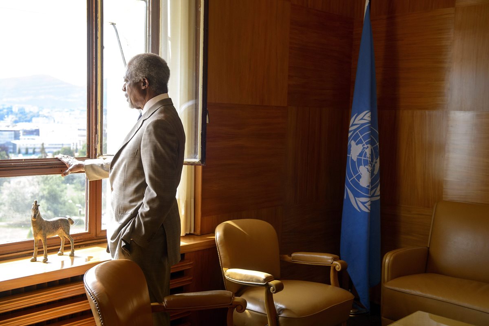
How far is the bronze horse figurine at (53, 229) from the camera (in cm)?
230.5
